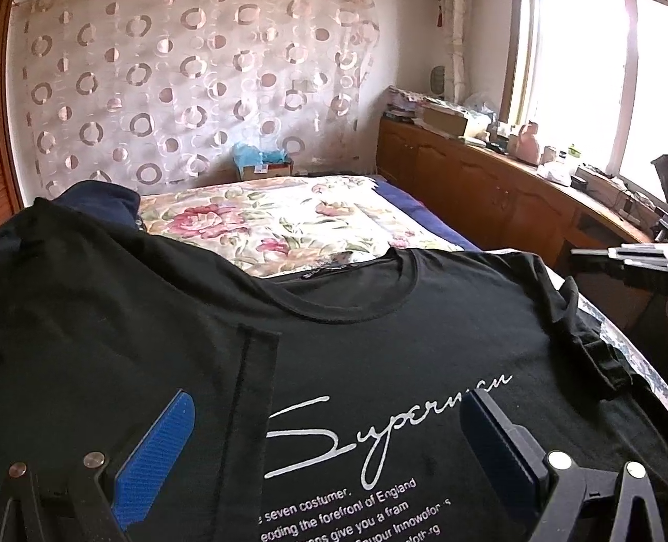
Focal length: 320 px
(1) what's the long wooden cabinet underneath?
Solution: it's under the window, along the right side of the room.
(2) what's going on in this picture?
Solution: a gripper is held over a black t-shirt with white lettering, partly folded over, with a floral bed, a patterned curtain and a cluttered wooden cabinet by a window behind it.
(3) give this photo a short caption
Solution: black tee laid out in a bedroom
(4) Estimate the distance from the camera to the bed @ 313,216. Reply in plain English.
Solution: The depth is 106.8 centimetres.
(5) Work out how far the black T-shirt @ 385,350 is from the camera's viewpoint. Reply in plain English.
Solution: The depth is 23.2 centimetres.
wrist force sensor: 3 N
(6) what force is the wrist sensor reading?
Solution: the wrist force sensor reads 3 N.
